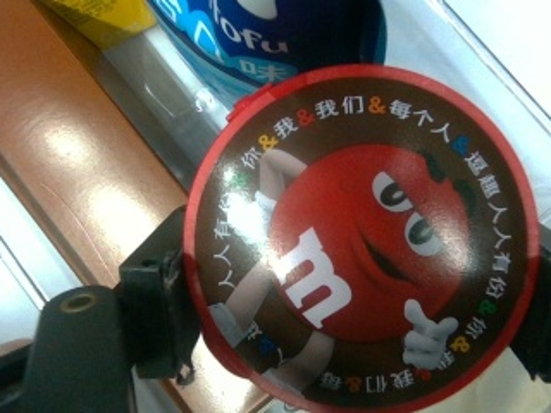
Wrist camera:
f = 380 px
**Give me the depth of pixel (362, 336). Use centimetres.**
7.6 centimetres

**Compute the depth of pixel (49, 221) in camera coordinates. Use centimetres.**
13.7 centimetres

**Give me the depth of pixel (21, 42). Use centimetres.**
14.3 centimetres

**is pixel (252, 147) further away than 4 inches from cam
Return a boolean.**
false

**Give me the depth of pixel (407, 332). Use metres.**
0.075 metres

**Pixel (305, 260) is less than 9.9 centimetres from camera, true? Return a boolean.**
true

